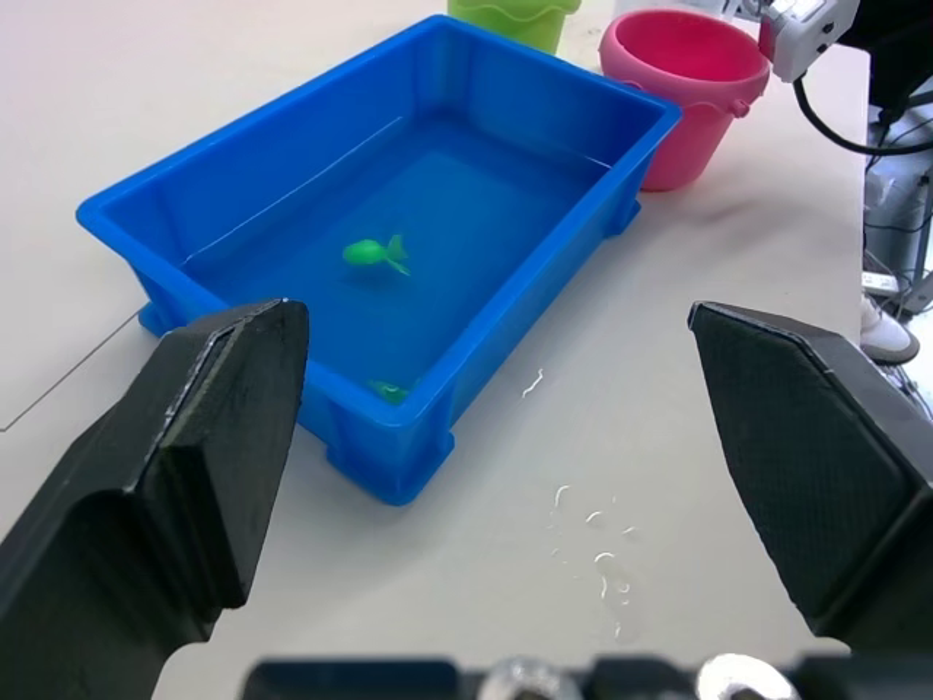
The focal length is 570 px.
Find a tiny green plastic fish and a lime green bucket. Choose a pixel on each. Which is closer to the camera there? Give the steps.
Tiny green plastic fish: pixel (368, 251), depth ≈ 28.2 cm
Lime green bucket: pixel (532, 22), depth ≈ 37.4 cm
Comparison: 28.2 < 37.4
Closer: tiny green plastic fish
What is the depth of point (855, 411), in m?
0.060
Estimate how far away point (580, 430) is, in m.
0.246
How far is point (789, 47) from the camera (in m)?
0.305
